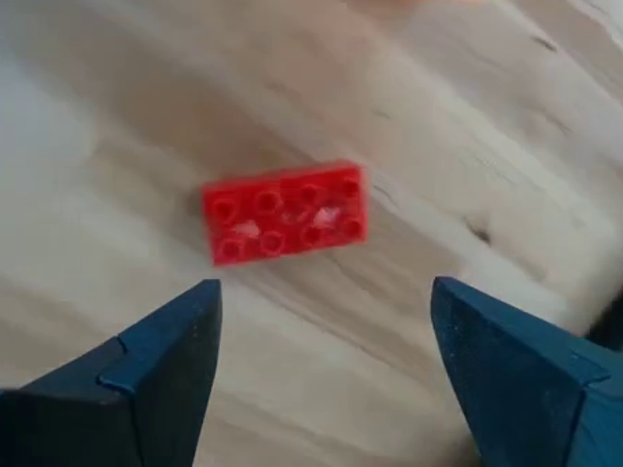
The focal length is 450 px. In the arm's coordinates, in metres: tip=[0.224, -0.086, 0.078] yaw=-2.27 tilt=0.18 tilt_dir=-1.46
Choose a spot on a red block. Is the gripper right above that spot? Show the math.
Red block: at (283, 212)
Going straight down, the gripper lands at: (291, 223)
Offset right in the image ≈ -0.003 m
Offset up in the image ≈ 0.005 m
Image right, in the arm's axes = (cos(yaw), sin(yaw)) = (cos(-2.27), sin(-2.27)) = (-0.644, -0.765)
Image up, in the arm's axes = (-sin(yaw), cos(yaw)) = (0.765, -0.644)
Move = offset right × image right + offset up × image up = -0.003 × (-0.644, -0.765) + 0.005 × (0.765, -0.644) = (0.006, -0.001) m
Goal = tip + move = (0.224, -0.086) + (0.006, -0.001) = (0.230, -0.087) m
Length of the move = √(0.006² + (-0.001)²) = 0.006 m
Lined up (within 0.02 m)? 0.006 < 0.02, so yes
